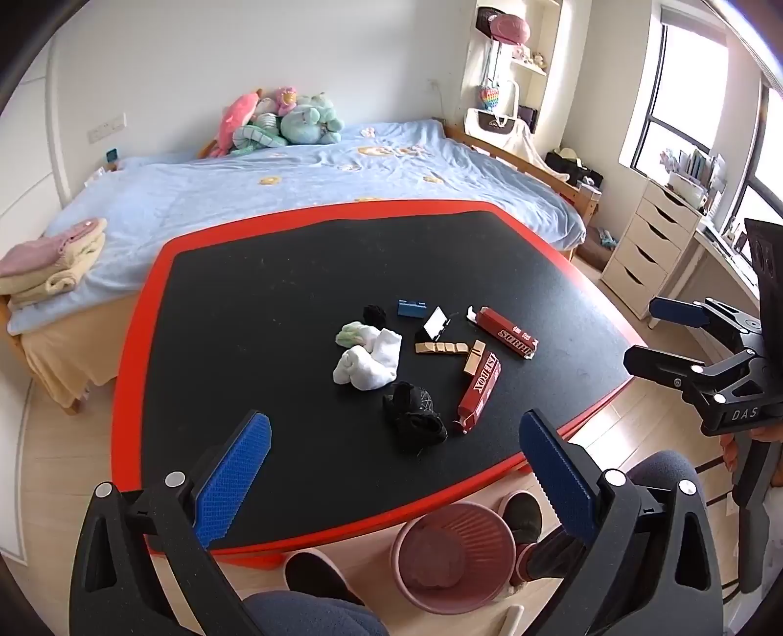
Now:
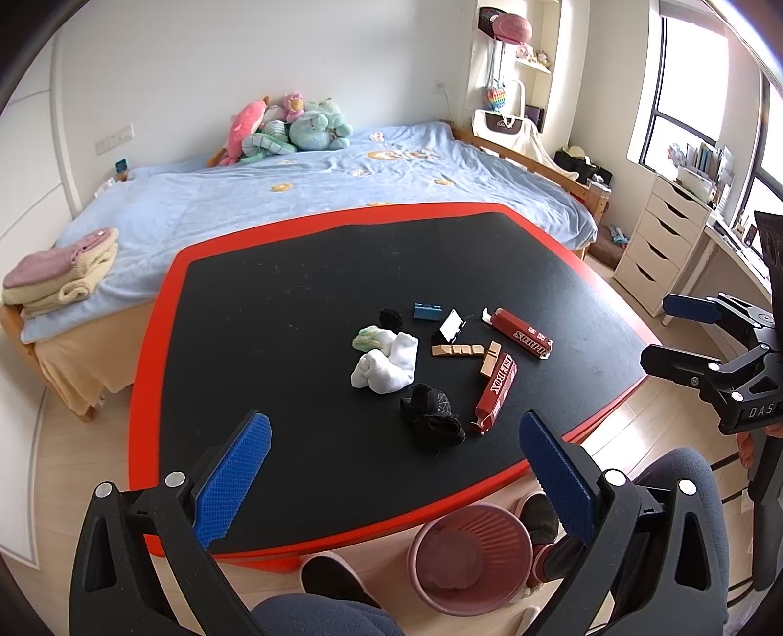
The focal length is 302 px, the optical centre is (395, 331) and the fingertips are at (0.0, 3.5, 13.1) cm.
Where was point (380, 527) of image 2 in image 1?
[364, 524]
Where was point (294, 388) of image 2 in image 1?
[278, 384]
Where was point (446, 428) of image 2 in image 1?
[428, 427]
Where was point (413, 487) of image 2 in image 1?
[391, 486]
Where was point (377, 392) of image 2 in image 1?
[359, 389]
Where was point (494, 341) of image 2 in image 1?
[478, 340]
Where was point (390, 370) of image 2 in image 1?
[372, 367]
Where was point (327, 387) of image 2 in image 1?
[310, 385]
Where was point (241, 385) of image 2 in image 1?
[226, 382]
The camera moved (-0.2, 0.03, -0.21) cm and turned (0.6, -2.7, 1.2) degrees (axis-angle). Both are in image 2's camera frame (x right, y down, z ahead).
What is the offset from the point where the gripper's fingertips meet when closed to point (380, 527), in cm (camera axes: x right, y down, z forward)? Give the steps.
In image 1: (364, 524)
Lens distortion: too large to triangulate
Estimated depth ~ 19.7 cm
Right of the camera ~ -1.1 cm
Down from the camera ~ 15.0 cm
Offset = (right, down, depth) - fingertips = (-1.1, 15.0, 19.7) - (0.0, 3.5, 13.1) = (-1.1, 11.5, 6.6) cm
Between the fingers? no
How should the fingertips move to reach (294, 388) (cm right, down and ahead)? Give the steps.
In image 1: (278, 384)
Lens distortion: small
Corrected for the turn = (278, 384) rotated by (-0.6, 2.7, -1.2) degrees = (295, 389)
Parallax in x = 295 - 294 = 1 px, too small to triangulate
Estimated depth ~ 28.0 cm
Right of the camera ~ -9.9 cm
Down from the camera ~ 5.5 cm
Offset = (right, down, depth) - fingertips = (-9.9, 5.5, 28.0) - (0.0, 3.5, 13.1) = (-9.9, 2.0, 14.9) cm
Between the fingers? no
